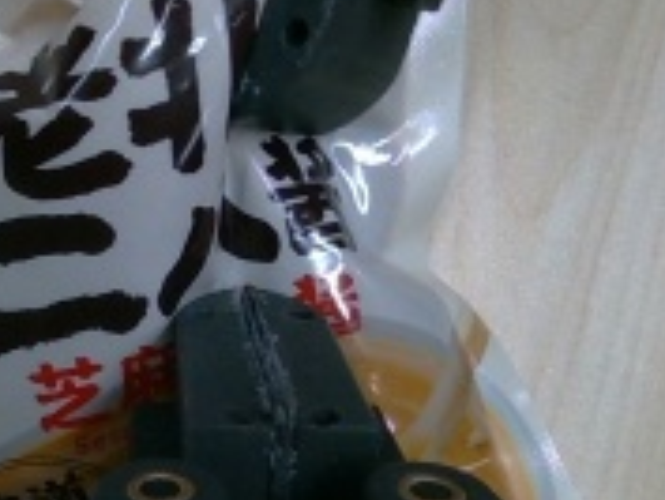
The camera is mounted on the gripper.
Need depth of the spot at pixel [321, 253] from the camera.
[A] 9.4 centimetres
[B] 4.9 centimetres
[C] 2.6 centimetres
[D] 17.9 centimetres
[A]
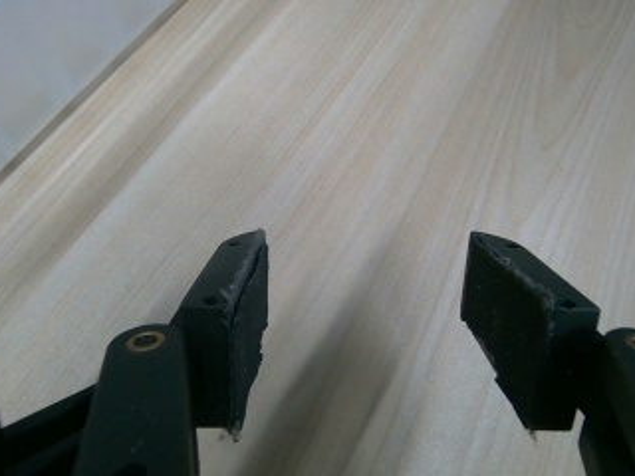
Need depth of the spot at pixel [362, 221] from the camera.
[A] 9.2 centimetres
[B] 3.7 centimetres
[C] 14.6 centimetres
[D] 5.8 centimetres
[C]
